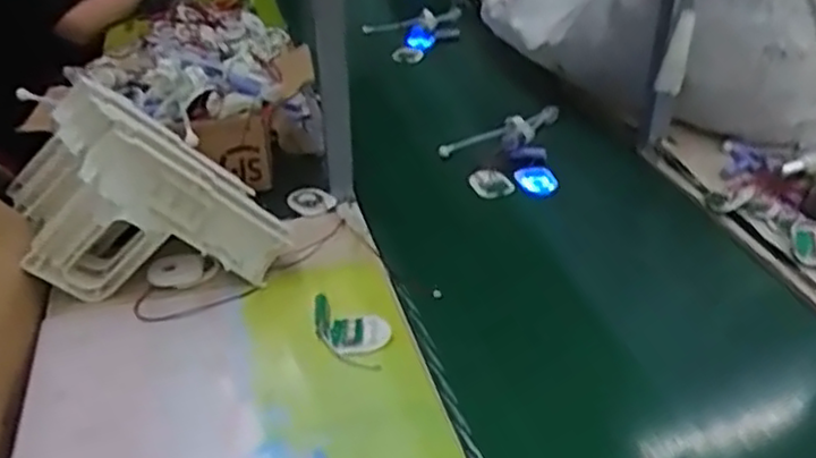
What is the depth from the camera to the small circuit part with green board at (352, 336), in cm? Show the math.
Edge pixels: (313, 309), (390, 341)
Real size parallel to the image plane: about 7.9 cm
Size in the image = sqrt((390 - 313)^2 + (341 - 309)^2) = 83 px
Focal length: about 780 px
Depth = focal length * real size / size in the image = 780 * 7.9 / 83 = 74.2 cm
